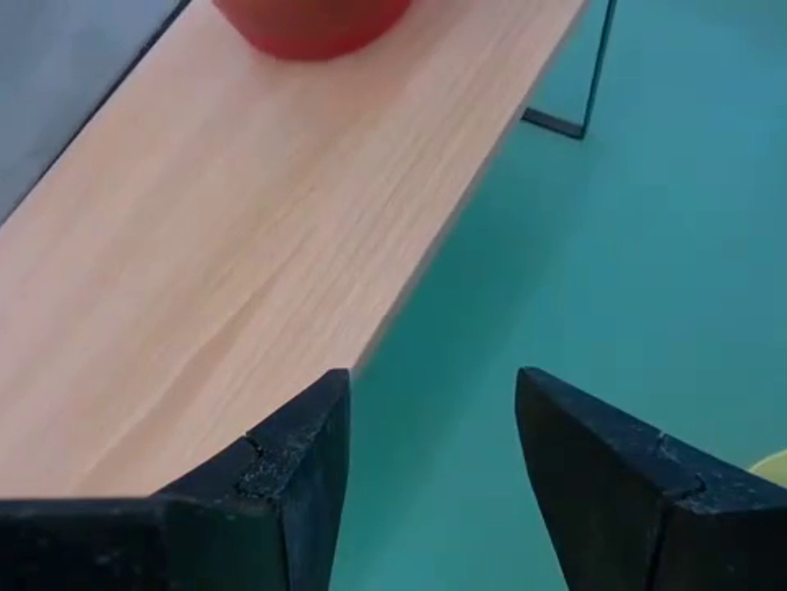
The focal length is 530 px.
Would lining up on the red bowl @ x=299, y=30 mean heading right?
no
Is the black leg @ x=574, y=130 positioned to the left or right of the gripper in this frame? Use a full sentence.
Relative to the gripper, the black leg @ x=574, y=130 is on the right.
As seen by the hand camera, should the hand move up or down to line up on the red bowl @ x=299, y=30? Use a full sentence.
For the fingers to point right at the red bowl @ x=299, y=30, the wrist-cam view says move up.
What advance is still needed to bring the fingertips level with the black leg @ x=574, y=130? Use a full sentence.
For the fingertips to be even with the black leg @ x=574, y=130, the arm must advance 12 inches.
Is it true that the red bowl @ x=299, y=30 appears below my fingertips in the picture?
No.
